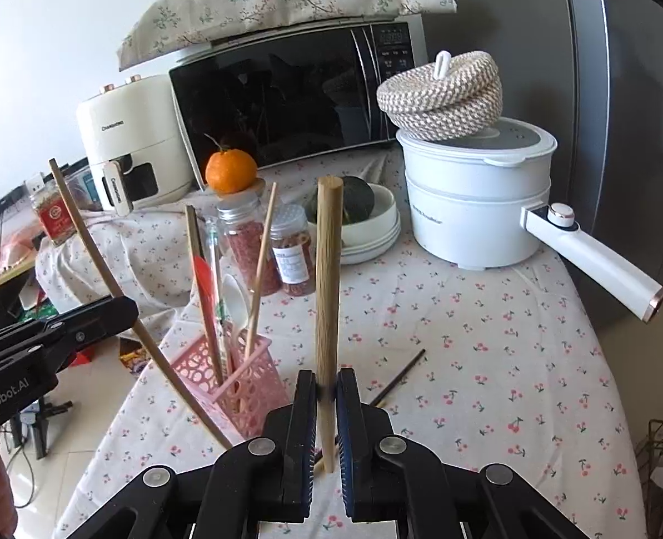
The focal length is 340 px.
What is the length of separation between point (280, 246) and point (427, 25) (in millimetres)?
713

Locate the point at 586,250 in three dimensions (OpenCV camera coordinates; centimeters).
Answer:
(28.2, -2.6, 30.3)

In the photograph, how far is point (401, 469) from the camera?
67 mm

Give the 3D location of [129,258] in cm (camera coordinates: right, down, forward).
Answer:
(-43.2, -2.9, 64.3)

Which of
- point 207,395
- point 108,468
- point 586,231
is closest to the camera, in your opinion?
point 207,395

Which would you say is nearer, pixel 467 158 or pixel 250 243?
pixel 467 158

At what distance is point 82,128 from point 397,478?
2.689ft

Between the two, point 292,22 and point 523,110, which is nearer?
point 292,22

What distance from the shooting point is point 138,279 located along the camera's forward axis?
0.667 meters

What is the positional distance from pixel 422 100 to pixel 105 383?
104.3cm

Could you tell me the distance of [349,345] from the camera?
0.399 meters

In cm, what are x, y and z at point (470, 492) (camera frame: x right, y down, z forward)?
(3.2, 5.0, 6.1)

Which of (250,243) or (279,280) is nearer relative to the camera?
(250,243)

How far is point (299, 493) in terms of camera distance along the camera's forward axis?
0.062 metres

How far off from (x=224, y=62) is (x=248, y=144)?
6.53 inches

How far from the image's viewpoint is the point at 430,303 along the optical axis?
0.430 metres

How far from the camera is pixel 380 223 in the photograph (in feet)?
1.592

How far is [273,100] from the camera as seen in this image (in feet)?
1.841

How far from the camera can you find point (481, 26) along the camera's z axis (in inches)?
20.78

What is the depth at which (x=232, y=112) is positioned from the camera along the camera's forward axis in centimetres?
55.3

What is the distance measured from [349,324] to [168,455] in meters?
0.270

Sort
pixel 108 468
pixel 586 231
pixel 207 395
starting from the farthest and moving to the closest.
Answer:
1. pixel 586 231
2. pixel 108 468
3. pixel 207 395
